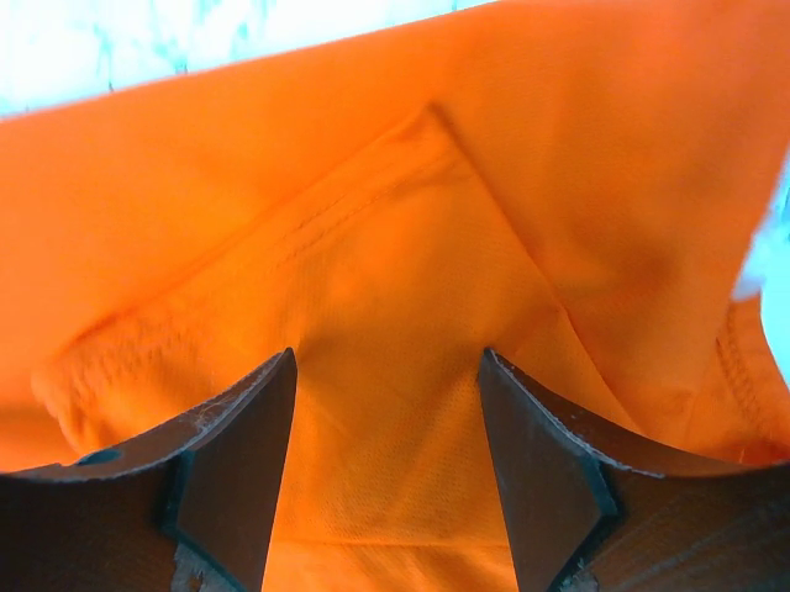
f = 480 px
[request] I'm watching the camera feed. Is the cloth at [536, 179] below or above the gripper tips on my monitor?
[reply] In the picture, the cloth at [536, 179] is above the gripper tips.
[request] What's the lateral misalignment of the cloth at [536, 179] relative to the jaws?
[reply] 44 millimeters right or so.
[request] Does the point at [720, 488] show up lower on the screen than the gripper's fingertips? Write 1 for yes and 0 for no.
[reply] 1.
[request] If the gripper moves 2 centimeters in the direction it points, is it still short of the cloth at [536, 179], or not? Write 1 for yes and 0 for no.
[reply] 1
